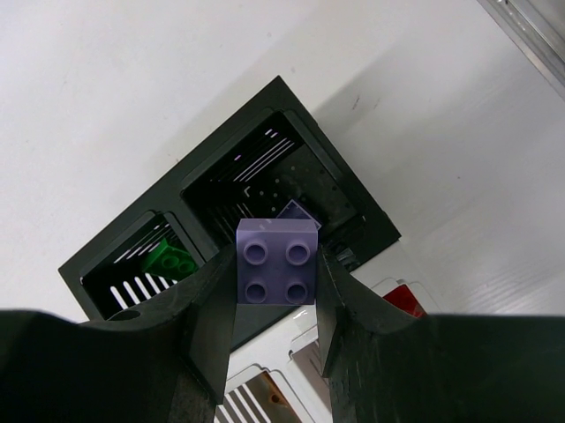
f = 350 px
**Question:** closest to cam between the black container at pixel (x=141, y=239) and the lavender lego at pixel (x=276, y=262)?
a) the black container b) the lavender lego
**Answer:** b

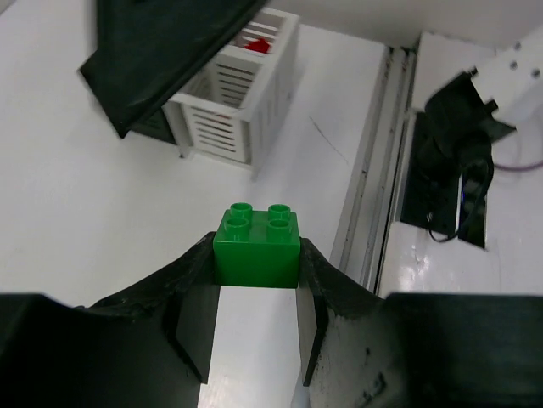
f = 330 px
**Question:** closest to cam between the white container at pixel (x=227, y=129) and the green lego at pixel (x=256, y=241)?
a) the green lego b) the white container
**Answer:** a

